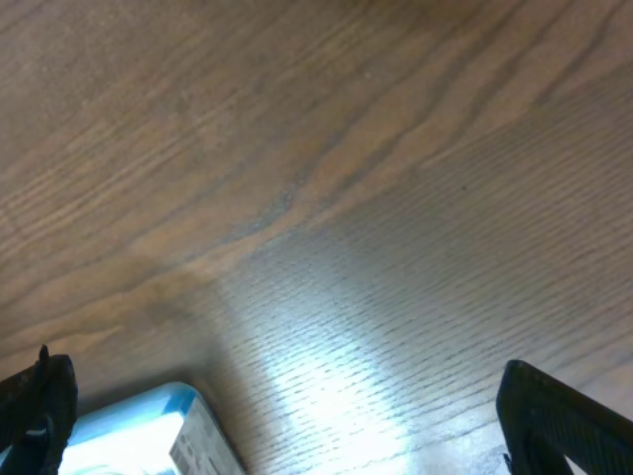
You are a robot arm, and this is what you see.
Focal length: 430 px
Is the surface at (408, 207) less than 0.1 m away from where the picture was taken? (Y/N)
N

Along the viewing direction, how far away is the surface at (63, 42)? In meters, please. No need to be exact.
approximately 0.24 m

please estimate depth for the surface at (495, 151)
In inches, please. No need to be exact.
approximately 10 in

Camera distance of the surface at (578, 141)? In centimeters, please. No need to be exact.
approximately 24 cm

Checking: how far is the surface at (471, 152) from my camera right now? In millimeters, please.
approximately 245 mm

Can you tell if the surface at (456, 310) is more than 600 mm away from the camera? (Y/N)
N

